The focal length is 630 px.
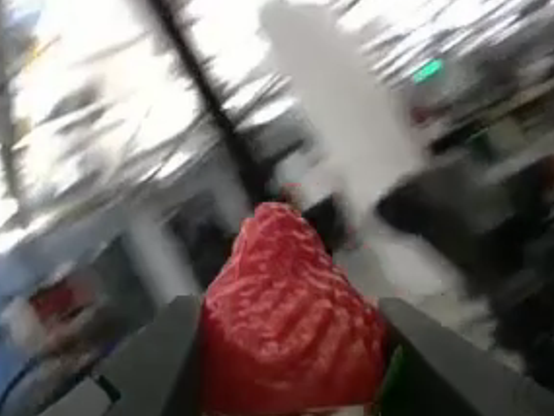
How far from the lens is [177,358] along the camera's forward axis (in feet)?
0.261

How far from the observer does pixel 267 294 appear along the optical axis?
0.104 meters

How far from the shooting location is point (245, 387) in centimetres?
9.7

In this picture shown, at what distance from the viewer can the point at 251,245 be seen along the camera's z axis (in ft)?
0.368

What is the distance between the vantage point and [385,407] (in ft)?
0.313

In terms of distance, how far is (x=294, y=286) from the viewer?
0.343ft

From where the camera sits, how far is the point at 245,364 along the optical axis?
9.8 centimetres

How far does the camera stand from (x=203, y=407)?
0.315ft
